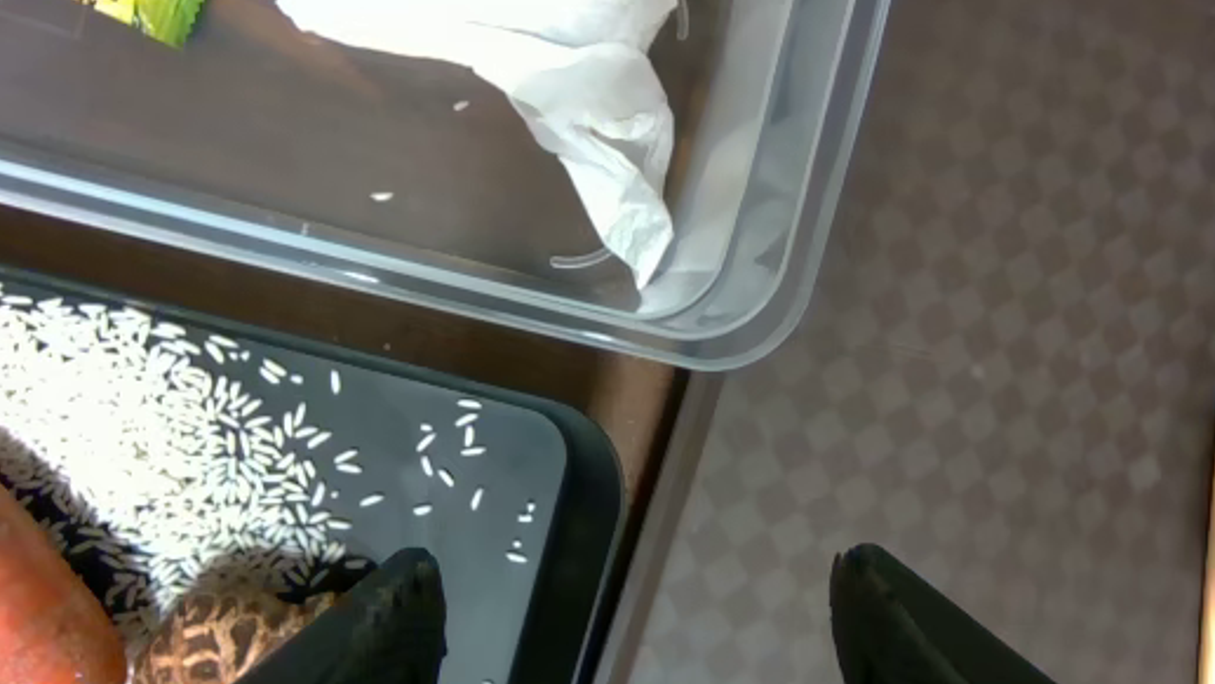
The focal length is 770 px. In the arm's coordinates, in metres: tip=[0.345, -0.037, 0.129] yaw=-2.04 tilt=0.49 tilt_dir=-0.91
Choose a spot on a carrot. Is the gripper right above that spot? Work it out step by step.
Carrot: at (19, 628)
Going straight down, the gripper lands at: (536, 421)
Error right in the image ≈ -0.122 m
Error up in the image ≈ -0.042 m
Image right, in the arm's axes = (cos(yaw), sin(yaw)) = (cos(-2.04), sin(-2.04)) = (-0.452, -0.892)
Image up, in the arm's axes = (-sin(yaw), cos(yaw)) = (0.892, -0.452)
Move = error right * image right + error up * image up = -0.122 * (-0.452, -0.892) + (-0.042) * (0.892, -0.452) = (0.018, 0.128) m
New position = tip + move = (0.345, -0.037) + (0.018, 0.128) = (0.363, 0.091) m
Distance to move = sqrt(0.018^2 + 0.128^2) = 0.129 m
Lined up (within 0.02 m)? 0.129 >= 0.02, so no
